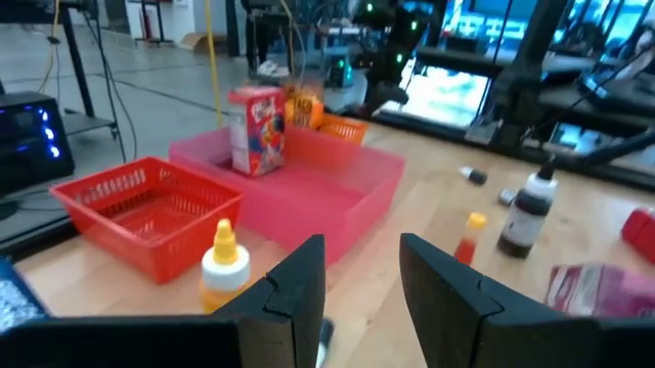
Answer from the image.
Viewed in portrait after an anticlockwise quarter-turn, does the tiny orange bottle at pixel [226, 260] lie toward the bottom or top?
Answer:
bottom
Measuring the tiny orange bottle at pixel [226, 260]'s sideways offset from the gripper along the camera's left-to-right axis, is it positive or negative?
Answer:
negative
